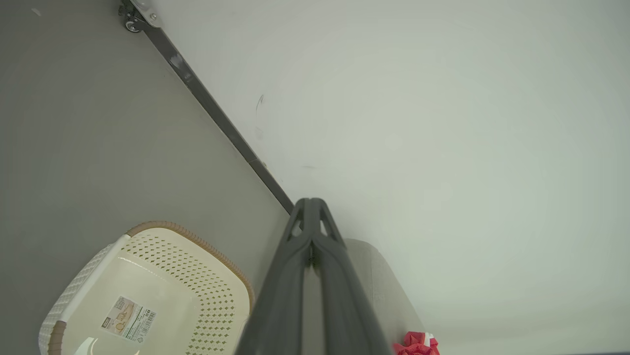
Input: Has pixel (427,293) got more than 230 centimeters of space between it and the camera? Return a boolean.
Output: False
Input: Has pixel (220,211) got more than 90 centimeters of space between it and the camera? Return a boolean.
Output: False
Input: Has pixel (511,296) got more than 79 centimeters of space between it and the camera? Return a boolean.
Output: True
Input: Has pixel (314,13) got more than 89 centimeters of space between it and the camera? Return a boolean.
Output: False
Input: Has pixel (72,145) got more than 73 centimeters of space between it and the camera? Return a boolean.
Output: False
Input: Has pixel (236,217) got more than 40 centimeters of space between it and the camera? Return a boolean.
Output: True
